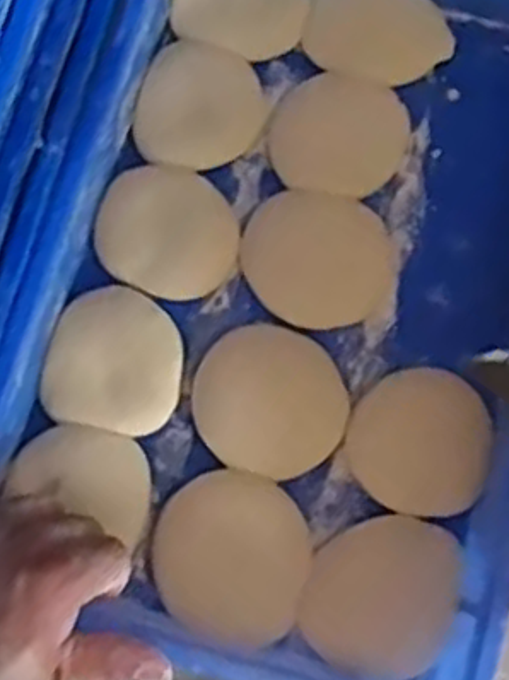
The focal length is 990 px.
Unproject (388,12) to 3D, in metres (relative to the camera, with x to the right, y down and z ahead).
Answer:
(0.091, -0.222, 0.654)

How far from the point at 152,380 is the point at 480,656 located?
0.24m

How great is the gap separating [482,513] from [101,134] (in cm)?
32.4

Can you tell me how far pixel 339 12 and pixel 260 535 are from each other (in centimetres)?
35.1

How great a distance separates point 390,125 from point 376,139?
0.52 inches

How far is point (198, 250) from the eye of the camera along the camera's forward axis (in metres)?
0.63

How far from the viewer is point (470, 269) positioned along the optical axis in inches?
24.97

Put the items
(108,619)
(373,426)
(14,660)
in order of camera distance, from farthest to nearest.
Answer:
(373,426)
(108,619)
(14,660)

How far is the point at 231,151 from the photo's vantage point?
651 mm

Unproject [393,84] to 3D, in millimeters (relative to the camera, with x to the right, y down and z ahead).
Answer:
(94, -173, 658)

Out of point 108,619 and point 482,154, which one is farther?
point 482,154

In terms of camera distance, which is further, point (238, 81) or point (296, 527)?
point (238, 81)

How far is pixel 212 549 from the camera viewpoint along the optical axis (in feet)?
1.93

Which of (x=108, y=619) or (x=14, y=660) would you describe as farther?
(x=108, y=619)

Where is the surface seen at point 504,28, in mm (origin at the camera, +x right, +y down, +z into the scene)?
(175, -218, 674)

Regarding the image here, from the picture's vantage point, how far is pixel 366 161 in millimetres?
650

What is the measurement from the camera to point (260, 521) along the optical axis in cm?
59.3

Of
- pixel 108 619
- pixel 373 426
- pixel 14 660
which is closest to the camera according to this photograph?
pixel 14 660

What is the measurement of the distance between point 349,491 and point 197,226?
19.1 centimetres

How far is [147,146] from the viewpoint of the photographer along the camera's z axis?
64.2 cm

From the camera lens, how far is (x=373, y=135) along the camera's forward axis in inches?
25.68

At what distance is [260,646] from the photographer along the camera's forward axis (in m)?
0.59

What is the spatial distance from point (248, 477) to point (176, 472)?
4.5cm
